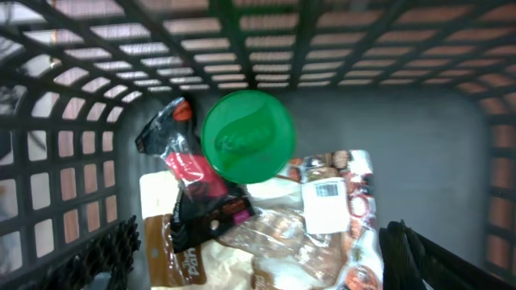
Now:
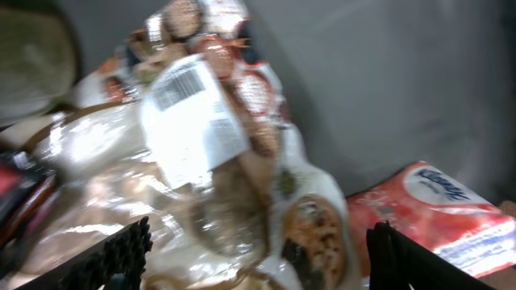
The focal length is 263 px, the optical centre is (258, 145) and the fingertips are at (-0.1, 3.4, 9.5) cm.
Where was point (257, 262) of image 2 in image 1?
[324, 287]
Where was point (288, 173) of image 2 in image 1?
[359, 250]
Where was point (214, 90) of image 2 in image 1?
[343, 197]
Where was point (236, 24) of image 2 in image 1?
[365, 173]
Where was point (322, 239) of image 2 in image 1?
[363, 289]
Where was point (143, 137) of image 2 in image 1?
[301, 202]
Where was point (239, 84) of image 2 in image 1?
[353, 198]
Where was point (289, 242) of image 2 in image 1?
[344, 284]
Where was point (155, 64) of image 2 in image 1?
[319, 172]
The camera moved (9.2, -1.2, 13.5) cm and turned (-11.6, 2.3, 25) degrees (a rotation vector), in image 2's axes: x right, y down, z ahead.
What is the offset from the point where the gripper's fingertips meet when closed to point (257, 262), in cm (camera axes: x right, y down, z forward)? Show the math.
In image 1: (324, 287)
Lens distortion: small
With the camera's turn undone = (324, 287) rotated by (11.6, -2.3, -25) degrees = (347, 190)
Disparity in x = 347 − 257 = 90 px
Pixels from centre = 347 − 258 = 89 px
Depth = (focal length × move right − pixels from centre × move ahead) / disparity = (263 × 9.2 − 89 × 13.5) / 90 = (2419.6 − 1201.5) / 90 = 1218.1 / 90 = 13.5 cm
Right of the camera = (x − centre x) × depth / focal length = (257 − 258) × 13.5 / 263 = -0.1 cm
Down from the camera = (y − centre y) × depth / focal length = (262 − 145) × 13.5 / 263 = 6.0 cm
From the fingertips = (right, down, depth) − fingertips = (-0.1, 6.0, 13.5) − (-0.1, 3.4, 9.5) = (0.0, 2.6, 4.0) cm
If I closed now, would that point be between the fingertips? no
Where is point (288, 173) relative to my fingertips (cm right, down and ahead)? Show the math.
In image 1: (359, 250)
Lens distortion: small
With the camera's turn undone = (359, 250) rotated by (11.6, -2.3, -25) degrees = (365, 146)
Disparity in x = 365 − 288 = 77 px
Pixels from centre = 365 − 258 = 107 px
Depth = (focal length × move right − pixels from centre × move ahead) / disparity = (263 × 9.2 − 107 × 13.5) / 77 = (2419.6 − 1444.5) / 77 = 975.1 / 77 = 12.7 cm
Right of the camera = (x − centre x) × depth / focal length = (288 − 258) × 12.7 / 263 = 1.4 cm
Down from the camera = (y − centre y) × depth / focal length = (173 − 145) × 12.7 / 263 = 1.4 cm
From the fingertips = (right, down, depth) − fingertips = (1.4, 1.4, 12.7) − (-0.1, 3.4, 9.5) = (1.5, -2.0, 3.2) cm
If I closed now, would that point be between the fingertips? no
